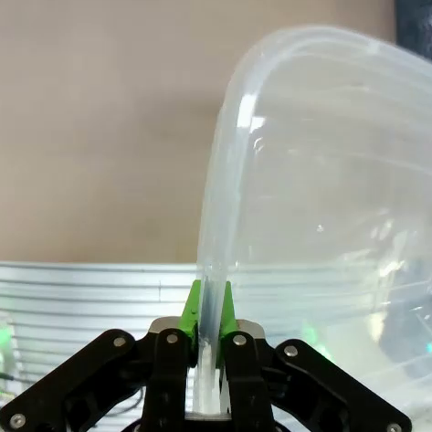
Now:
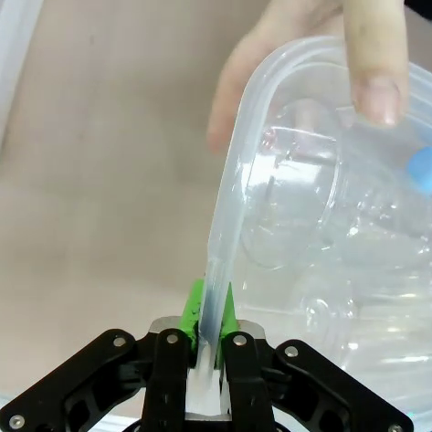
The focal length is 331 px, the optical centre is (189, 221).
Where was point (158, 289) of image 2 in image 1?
[57, 94]
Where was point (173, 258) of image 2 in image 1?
[66, 64]
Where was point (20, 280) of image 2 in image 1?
out of view
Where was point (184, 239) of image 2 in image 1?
[73, 46]
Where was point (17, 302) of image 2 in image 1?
out of view
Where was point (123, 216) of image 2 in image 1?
[24, 40]
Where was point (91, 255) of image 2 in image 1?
[2, 78]
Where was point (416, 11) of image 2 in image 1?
out of view
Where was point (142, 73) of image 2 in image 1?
out of view
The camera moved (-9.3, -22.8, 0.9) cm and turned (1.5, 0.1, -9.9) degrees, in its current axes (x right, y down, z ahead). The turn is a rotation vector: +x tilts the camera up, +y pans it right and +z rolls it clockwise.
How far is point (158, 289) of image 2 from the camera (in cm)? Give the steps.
Match in image 1: (57, 94)
Lens distortion: too large to triangulate
Depth ≈ 33.2 cm
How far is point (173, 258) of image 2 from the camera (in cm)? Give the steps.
Match in image 1: (66, 64)
Lens distortion: too large to triangulate
Depth ≈ 32.5 cm
